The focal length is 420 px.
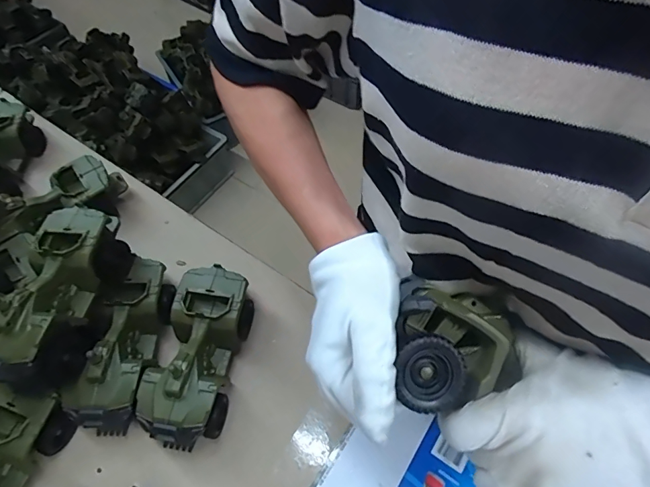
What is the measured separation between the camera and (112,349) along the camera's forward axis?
441 millimetres

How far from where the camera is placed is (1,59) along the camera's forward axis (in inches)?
52.13

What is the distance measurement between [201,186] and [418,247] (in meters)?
1.269

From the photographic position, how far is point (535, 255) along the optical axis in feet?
0.695

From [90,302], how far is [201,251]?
0.162 metres

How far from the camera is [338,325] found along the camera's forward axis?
0.815 feet

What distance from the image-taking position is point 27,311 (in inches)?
15.59

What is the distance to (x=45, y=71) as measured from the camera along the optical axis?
1.323m

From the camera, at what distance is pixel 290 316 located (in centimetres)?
52.8

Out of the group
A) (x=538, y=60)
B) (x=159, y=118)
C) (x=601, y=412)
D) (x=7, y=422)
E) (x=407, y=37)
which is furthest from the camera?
(x=159, y=118)

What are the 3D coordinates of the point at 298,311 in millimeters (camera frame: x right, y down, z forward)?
(-33, 86, 531)

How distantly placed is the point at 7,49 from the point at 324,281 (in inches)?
62.31

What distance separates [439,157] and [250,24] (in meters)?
0.177

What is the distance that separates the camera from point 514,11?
5.99 inches

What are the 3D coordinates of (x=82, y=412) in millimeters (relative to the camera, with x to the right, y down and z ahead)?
(-236, 165, 413)

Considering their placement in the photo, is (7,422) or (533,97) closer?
(533,97)

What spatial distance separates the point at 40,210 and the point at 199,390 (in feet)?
1.126

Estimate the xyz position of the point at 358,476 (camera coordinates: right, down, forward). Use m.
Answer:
(0.035, 0.242, 0.440)

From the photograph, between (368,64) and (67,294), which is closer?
(368,64)

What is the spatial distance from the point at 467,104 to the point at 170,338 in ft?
1.505

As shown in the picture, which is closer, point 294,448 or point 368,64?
point 368,64

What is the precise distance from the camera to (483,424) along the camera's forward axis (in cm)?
23.4

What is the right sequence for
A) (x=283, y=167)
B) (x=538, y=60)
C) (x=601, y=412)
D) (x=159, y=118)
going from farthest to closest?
(x=159, y=118), (x=283, y=167), (x=601, y=412), (x=538, y=60)
